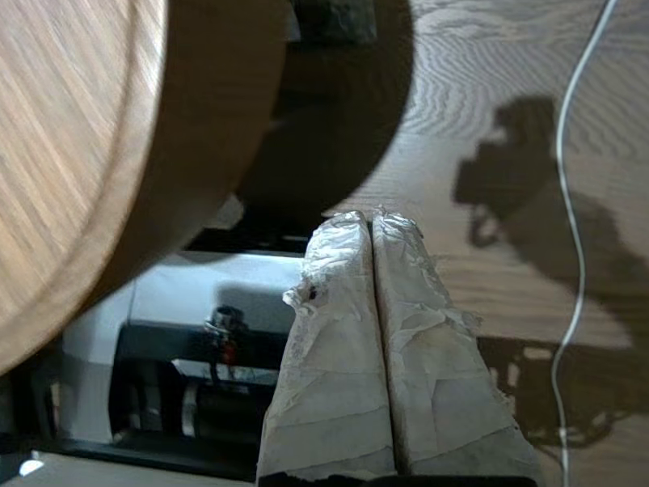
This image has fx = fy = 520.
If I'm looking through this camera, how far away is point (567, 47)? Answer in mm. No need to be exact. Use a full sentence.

Point (567, 47) lies at roughly 670 mm from the camera.

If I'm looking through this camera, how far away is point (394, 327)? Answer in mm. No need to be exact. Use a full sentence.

Point (394, 327) lies at roughly 88 mm from the camera.

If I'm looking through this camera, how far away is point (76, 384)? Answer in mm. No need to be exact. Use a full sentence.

Point (76, 384) lies at roughly 665 mm from the camera.

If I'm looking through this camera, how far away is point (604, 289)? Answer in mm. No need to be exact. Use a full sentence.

Point (604, 289) lies at roughly 777 mm from the camera.

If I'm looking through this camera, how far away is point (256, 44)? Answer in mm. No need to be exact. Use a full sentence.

Point (256, 44) lies at roughly 265 mm from the camera.

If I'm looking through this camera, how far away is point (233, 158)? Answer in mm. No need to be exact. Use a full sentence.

Point (233, 158) lies at roughly 300 mm from the camera.

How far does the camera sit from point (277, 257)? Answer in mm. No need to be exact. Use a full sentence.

From the lens, point (277, 257) is about 560 mm away.

